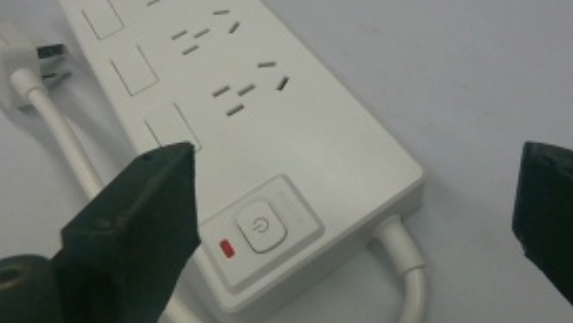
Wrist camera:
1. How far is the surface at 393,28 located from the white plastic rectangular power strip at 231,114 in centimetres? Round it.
~10 cm
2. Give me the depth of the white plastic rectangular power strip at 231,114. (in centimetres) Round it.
~19 cm
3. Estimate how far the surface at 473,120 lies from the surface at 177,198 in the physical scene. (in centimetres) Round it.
~15 cm
